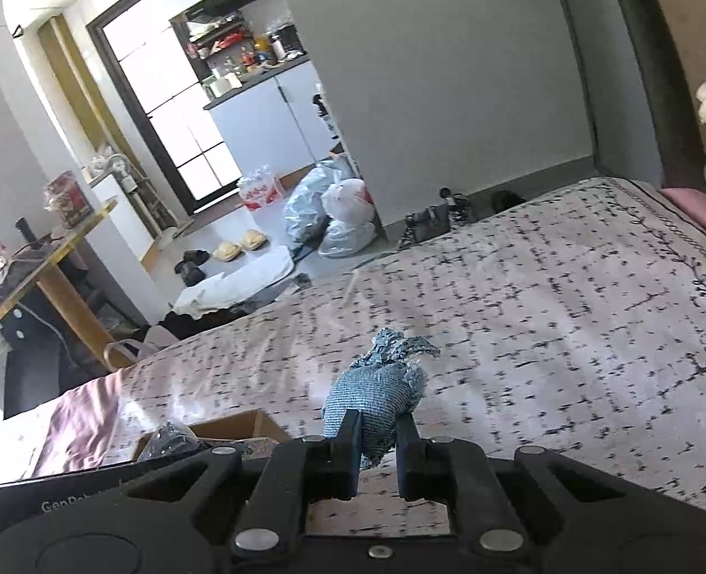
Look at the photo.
Please report the distance between the lens and the wooden table at <34, 264>.
Options: 357 millimetres | 169 millimetres | 752 millimetres
752 millimetres
In this picture, how far from the camera is the box at <235, 428>?
Options: 327 millimetres | 686 millimetres
327 millimetres
distance from the blue denim pouch at <377, 392> to the box at <235, 428>?
Options: 385 millimetres | 235 millimetres
235 millimetres
Say whether the spot at pixel <312, 223> sits closer to the lens than the spot at pixel <455, 307> does.
Options: Yes | No
No
